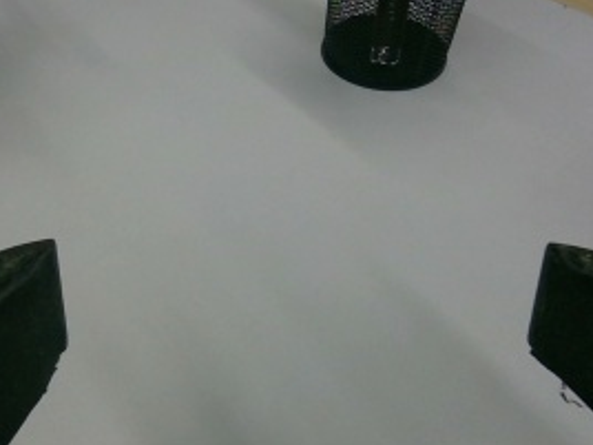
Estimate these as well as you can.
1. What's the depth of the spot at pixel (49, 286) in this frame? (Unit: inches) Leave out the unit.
3.1
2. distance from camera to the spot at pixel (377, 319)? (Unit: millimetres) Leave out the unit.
209
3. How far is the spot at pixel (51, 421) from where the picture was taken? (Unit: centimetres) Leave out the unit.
17.4
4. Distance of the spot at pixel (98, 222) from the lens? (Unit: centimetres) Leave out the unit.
23.4
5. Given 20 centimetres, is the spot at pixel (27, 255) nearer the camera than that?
yes
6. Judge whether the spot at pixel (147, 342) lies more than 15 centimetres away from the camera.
yes
